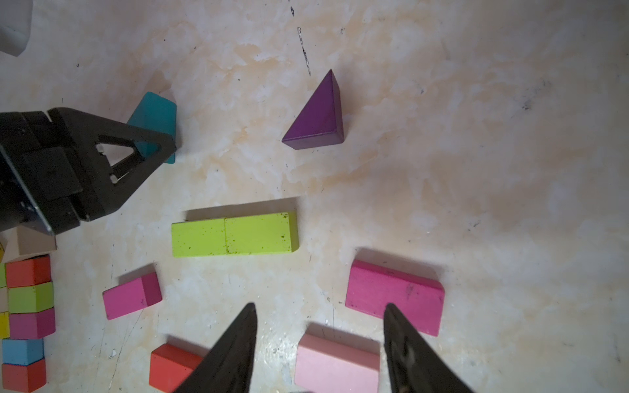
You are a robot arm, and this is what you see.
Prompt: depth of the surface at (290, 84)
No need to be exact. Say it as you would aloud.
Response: Nineteen centimetres

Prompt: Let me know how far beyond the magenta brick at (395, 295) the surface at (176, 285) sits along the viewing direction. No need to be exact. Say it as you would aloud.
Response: Seven centimetres

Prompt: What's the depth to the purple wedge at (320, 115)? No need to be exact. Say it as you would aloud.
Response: Fifteen centimetres

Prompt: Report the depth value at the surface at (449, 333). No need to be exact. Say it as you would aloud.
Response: Fifteen centimetres

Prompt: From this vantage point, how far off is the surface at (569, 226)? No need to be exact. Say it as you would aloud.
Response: Thirteen centimetres

